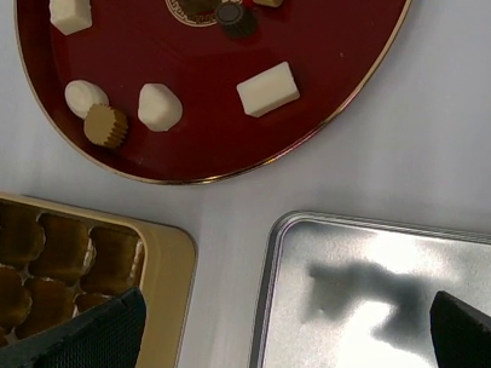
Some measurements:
how far left-right is the white block at column 272, row 88 relative to the hand
A rough figure will do. Reply in plain English.
Probably 0.01 metres left.
how far left-right is the plate at column 336, row 23 relative to the hand
A rough figure will do. Reply in plain English.
Probably 0.03 metres right.
In the direction the fingers point, how far is the plate at column 336, row 23 ahead of the jaws? A rough figure will do. Reply in plain English.
0.22 metres from the fingertips.
How much reach is still needed along the approach axis to get level with the white block at column 272, row 88? A rough figure will do. Reply in plain English.
Estimated 0.18 metres.
